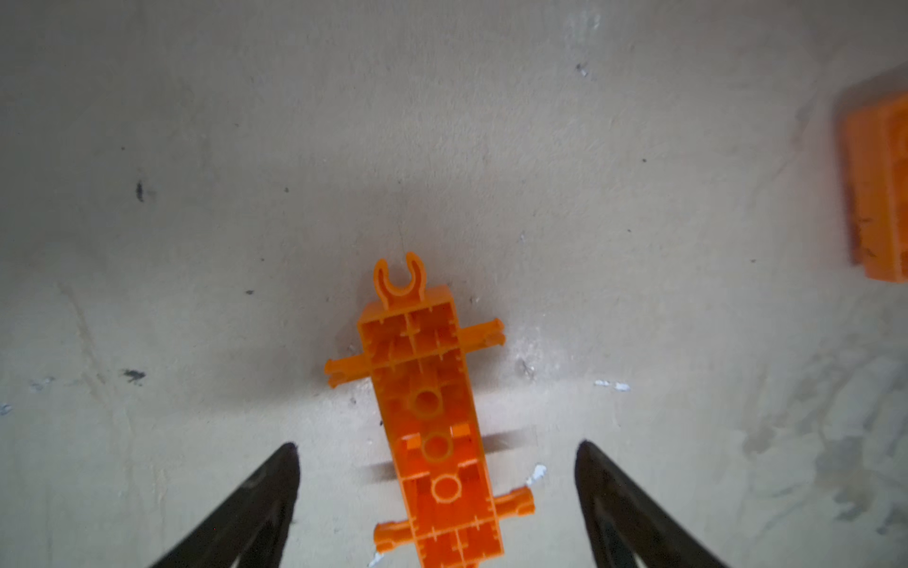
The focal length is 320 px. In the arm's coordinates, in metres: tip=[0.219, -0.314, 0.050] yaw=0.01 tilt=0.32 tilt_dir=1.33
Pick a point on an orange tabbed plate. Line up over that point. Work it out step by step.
Orange tabbed plate: at (427, 418)
Going straight down, the gripper lands at: (429, 424)
Error right in the image ~ -0.001 m
Error up in the image ~ 0.002 m
Image right, in the arm's axes = (cos(yaw), sin(yaw)) = (cos(0.01), sin(0.01)) = (1.000, 0.010)
Image up, in the arm's axes = (-sin(yaw), cos(yaw)) = (-0.010, 1.000)
Move = error right * image right + error up * image up = -0.001 * (1.000, 0.010) + 0.002 * (-0.010, 1.000) = (-0.001, 0.002) m
Target = tip + move = (0.219, -0.314) + (-0.001, 0.002) = (0.218, -0.312) m
Length of the move = sqrt((-0.001)**2 + 0.002**2) = 0.002 m
Already lined up (within 0.02 m)? 0.002 < 0.02, so yes
